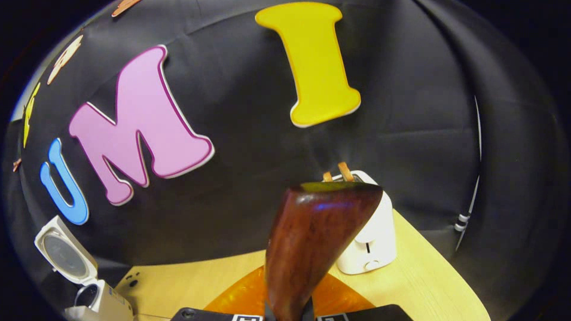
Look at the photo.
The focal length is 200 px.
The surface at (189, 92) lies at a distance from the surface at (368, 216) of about 35.9 centimeters.
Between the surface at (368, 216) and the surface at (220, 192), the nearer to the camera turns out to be the surface at (368, 216).
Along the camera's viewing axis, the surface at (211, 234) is 45.7 centimeters out.
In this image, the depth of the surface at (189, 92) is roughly 30.4 centimeters.
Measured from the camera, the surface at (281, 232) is 6.4 centimeters away.
